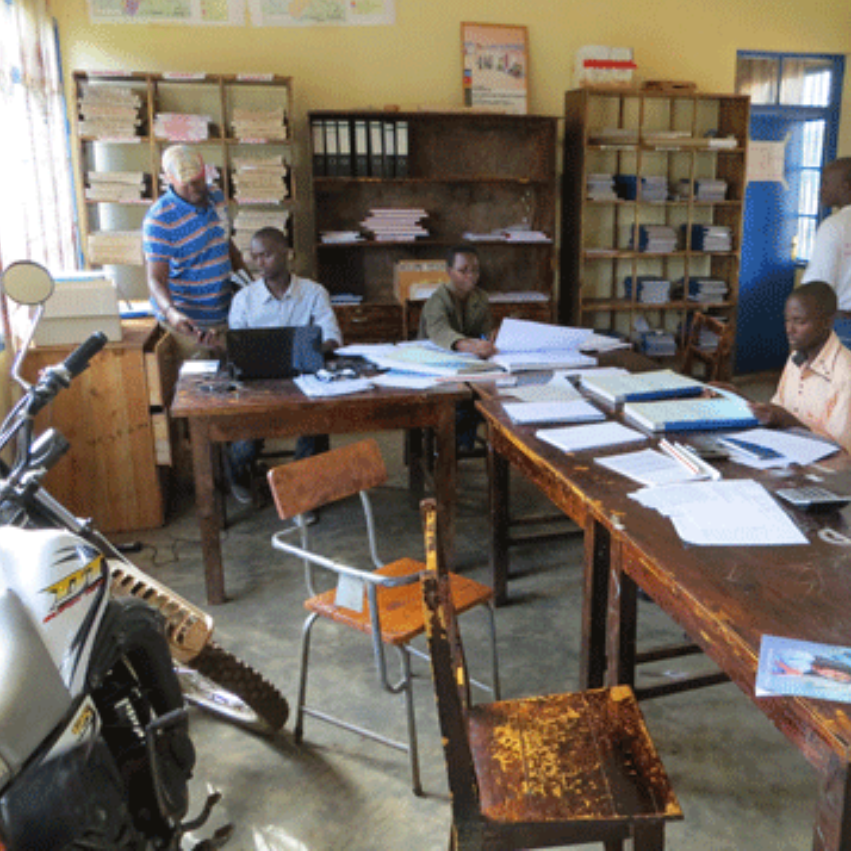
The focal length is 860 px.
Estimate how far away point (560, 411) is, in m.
2.61
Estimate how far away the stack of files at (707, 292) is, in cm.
600.0
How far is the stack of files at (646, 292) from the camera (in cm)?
588.3
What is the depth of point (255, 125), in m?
4.79
